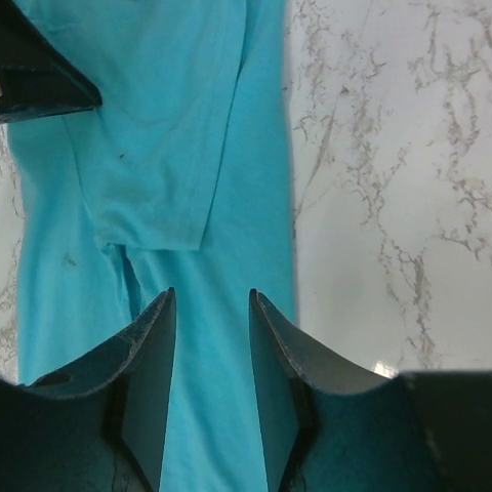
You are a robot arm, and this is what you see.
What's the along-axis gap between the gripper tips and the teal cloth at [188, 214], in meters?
0.102

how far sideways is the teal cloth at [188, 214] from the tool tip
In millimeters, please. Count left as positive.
16

